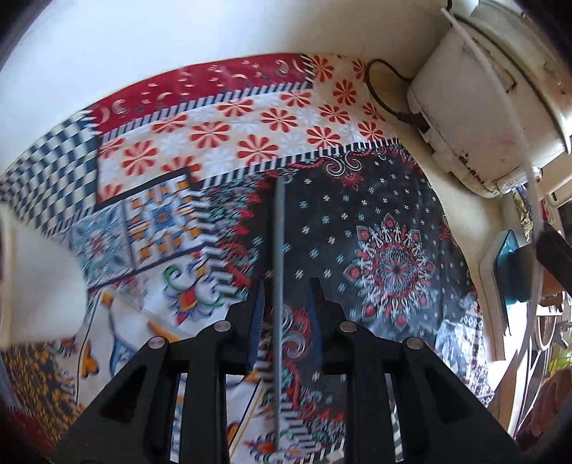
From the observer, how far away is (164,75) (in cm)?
15.0

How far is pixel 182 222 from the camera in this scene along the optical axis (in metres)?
0.16

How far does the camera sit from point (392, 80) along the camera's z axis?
0.820 feet

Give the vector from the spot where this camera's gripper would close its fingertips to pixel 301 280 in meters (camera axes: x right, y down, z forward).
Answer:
(0.011, 0.003, 0.030)

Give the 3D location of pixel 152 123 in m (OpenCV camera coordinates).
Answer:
(-0.138, -0.110, 0.176)

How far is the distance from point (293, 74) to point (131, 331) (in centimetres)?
29.6

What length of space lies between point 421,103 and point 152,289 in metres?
0.37

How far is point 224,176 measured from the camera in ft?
0.58

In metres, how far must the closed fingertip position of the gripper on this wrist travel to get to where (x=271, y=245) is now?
0.04

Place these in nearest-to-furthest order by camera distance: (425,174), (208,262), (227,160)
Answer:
(208,262) → (227,160) → (425,174)

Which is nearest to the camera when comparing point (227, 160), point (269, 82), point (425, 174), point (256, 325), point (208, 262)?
point (256, 325)

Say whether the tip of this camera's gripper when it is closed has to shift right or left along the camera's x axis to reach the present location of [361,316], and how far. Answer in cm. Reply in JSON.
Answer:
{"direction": "right", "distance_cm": 6.1}

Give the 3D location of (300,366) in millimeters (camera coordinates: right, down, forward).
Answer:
(10, 101, 139)

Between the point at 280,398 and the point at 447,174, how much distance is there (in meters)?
0.34

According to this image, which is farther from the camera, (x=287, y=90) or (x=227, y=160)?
(x=287, y=90)

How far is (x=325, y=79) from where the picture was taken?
0.22 m

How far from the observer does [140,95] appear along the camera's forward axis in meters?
0.15

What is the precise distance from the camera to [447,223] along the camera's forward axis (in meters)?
0.22

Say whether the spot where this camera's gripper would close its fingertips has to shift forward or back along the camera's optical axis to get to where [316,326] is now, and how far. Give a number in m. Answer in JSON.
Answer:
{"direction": "back", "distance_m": 0.050}

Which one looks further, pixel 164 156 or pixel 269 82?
pixel 269 82

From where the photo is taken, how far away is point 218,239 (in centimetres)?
15.8

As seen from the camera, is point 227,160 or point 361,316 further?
point 227,160

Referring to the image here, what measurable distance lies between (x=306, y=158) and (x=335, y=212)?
0.06m

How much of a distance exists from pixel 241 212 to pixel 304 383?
14.2 cm

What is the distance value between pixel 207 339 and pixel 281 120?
0.21m

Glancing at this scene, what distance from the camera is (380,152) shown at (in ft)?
0.74

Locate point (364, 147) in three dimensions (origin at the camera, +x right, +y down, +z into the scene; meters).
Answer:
(0.087, -0.092, 0.222)
